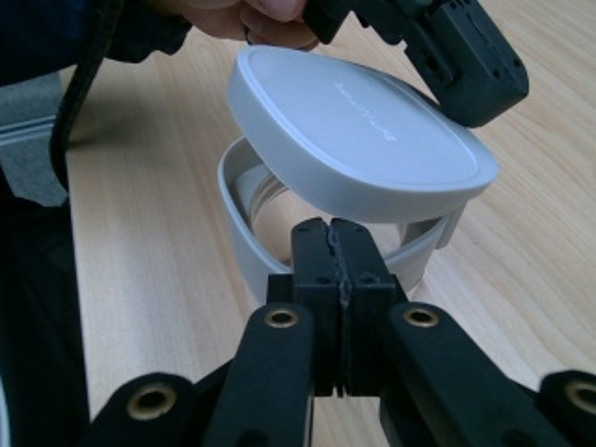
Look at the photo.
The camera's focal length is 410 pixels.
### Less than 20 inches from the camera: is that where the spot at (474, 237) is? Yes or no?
Yes

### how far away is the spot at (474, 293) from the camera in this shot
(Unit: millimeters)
I'd say 237 millimeters.

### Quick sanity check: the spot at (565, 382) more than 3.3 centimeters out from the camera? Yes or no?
Yes

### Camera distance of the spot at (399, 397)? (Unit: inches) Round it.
Somewhere near 3 inches.

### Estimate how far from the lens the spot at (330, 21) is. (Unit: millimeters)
The spot at (330, 21) sits about 162 millimeters away.

